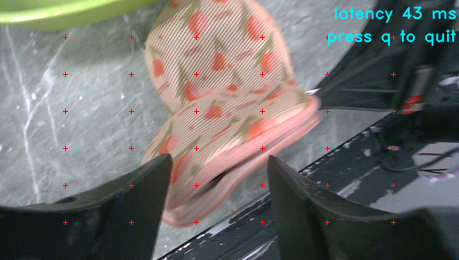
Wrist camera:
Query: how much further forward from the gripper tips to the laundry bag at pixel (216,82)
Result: 13.6 centimeters
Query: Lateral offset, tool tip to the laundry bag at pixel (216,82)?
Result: 0.9 centimeters left
